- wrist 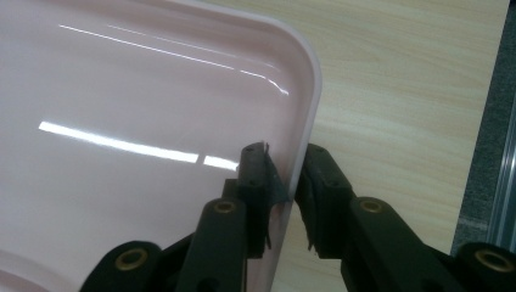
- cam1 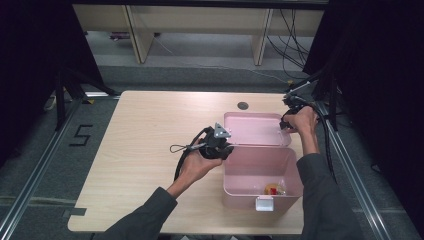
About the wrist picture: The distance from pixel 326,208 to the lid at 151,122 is 12.4 cm.
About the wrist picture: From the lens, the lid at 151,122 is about 15.9 cm away.
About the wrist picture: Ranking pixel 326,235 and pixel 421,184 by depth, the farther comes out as pixel 421,184.
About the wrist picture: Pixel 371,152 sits 19.7 cm from the camera.
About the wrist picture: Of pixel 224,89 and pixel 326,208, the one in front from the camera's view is pixel 326,208.
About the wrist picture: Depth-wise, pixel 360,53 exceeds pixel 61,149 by 4.1 cm.
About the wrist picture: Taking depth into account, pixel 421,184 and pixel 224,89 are 15.8 cm apart.
